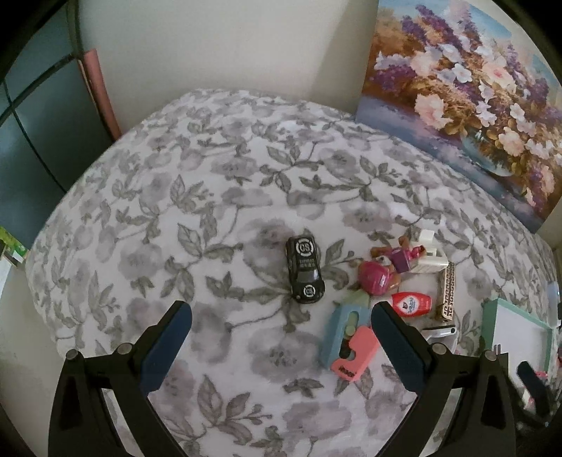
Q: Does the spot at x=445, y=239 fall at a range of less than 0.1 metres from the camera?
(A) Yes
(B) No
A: B
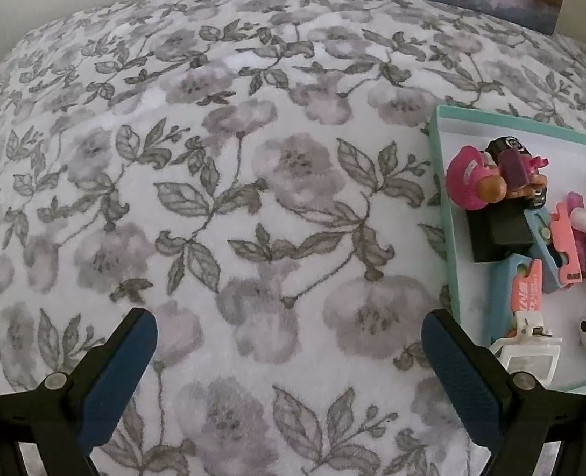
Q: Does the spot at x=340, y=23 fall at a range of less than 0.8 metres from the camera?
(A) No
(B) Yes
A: B
